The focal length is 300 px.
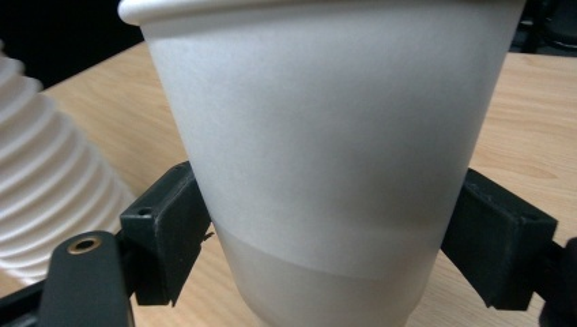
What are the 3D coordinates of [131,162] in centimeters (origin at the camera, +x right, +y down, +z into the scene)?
(-16.3, 0.0, 30.6)

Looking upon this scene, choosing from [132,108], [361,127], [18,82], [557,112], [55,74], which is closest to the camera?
[361,127]

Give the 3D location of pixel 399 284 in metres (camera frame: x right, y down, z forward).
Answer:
(0.028, 0.030, 0.073)

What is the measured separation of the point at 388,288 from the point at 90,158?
0.20 metres

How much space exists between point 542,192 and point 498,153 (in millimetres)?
43

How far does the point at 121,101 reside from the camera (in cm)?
41.6

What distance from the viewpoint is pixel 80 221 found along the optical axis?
0.601 ft

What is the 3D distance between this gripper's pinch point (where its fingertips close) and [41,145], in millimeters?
153

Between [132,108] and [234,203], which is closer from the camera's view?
[234,203]

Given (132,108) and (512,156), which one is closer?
(512,156)

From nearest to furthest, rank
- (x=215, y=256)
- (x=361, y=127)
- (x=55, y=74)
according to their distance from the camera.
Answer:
(x=361, y=127) → (x=215, y=256) → (x=55, y=74)

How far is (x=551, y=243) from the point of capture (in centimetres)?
6.4

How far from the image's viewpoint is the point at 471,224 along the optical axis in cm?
7.6

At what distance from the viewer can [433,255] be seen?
0.255 ft

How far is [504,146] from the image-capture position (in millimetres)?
238

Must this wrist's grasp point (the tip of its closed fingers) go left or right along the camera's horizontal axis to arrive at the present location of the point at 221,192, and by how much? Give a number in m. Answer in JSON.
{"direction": "left", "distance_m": 0.023}

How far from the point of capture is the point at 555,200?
7.70 inches

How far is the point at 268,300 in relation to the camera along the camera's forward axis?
0.08m

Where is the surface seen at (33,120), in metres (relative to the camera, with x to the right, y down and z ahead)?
(-0.138, -0.023, 0.159)

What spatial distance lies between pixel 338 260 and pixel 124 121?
38.3 centimetres

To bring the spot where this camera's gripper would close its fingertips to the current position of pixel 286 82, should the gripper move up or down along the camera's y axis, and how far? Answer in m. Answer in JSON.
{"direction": "up", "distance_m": 0.019}

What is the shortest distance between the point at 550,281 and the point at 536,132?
24.0 cm

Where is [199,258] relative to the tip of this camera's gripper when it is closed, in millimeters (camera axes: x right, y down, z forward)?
(-72, 61, 97)

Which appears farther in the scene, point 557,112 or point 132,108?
point 132,108

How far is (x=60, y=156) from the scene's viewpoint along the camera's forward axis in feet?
0.56

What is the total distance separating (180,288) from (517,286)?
0.08 metres
